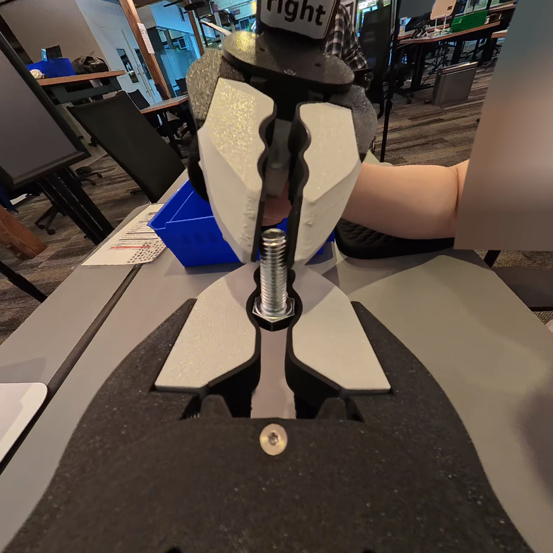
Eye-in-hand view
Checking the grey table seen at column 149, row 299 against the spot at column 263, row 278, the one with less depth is the spot at column 263, row 278.
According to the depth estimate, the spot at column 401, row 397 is six centimetres from the camera.
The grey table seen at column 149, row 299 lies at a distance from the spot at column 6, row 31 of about eight hundred seventy-nine centimetres.
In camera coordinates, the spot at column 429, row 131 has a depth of two hundred sixty-seven centimetres.
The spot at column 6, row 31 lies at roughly four hundred eighty-nine centimetres from the camera.
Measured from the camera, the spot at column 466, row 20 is two hundred ninety-seven centimetres away.
